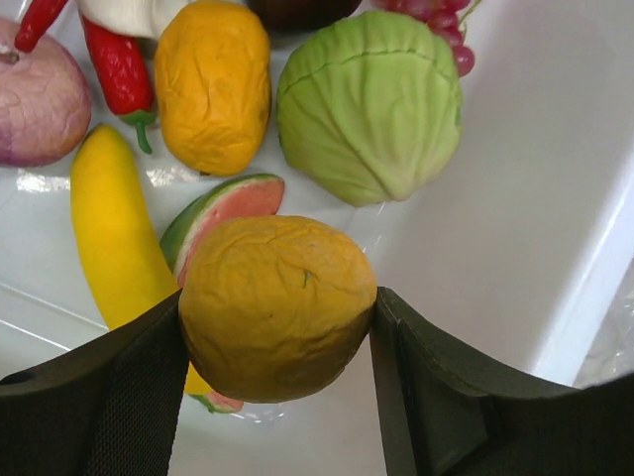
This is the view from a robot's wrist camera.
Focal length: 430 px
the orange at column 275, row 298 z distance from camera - 0.107m
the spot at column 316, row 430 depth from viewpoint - 0.285m
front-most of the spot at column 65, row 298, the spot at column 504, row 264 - the spot at column 504, row 264
